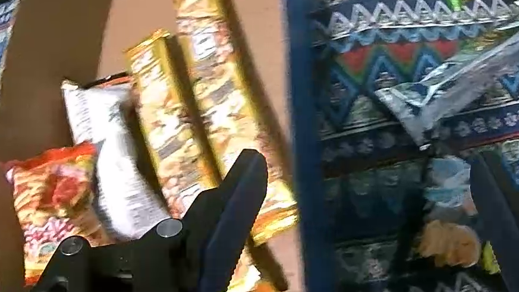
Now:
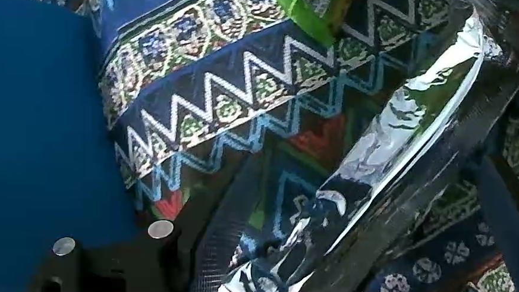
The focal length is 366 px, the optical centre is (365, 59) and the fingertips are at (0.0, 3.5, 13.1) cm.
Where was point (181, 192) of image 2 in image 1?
[369, 46]
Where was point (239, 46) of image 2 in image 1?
out of view
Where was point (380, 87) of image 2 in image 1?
[474, 36]
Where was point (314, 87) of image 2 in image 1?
[446, 25]
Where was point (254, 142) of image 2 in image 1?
[414, 37]
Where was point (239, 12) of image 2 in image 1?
out of view
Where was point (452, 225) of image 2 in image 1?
[495, 108]
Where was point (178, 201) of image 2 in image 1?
[365, 51]
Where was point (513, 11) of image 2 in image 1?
out of view
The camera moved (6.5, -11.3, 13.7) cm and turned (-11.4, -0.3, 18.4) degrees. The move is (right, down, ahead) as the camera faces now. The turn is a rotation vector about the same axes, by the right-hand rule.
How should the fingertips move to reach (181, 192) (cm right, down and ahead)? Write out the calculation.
Same point in image 1: (369, 46)
Lens distortion: too large to triangulate
Depth ≈ 12.4 cm
Right of the camera ≈ -7.3 cm
Down from the camera ≈ 5.3 cm
Offset = (right, down, depth) - fingertips = (-7.3, 5.3, 12.4) - (0.0, 3.5, 13.1) = (-7.3, 1.8, -0.7) cm
Between the fingers? no
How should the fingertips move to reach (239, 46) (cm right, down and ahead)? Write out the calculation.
Same point in image 1: out of view, so can't triangulate
Depth ≈ 13.8 cm
Right of the camera = (x - centre x) × depth / focal length = (239 - 365) × 13.8 / 366 = -4.8 cm
Down from the camera = (y - centre y) × depth / focal length = (46 - 59) × 13.8 / 366 = -0.5 cm
Offset = (right, down, depth) - fingertips = (-4.8, -0.5, 13.8) - (0.0, 3.5, 13.1) = (-4.8, -4.0, 0.7) cm
Between the fingers? no
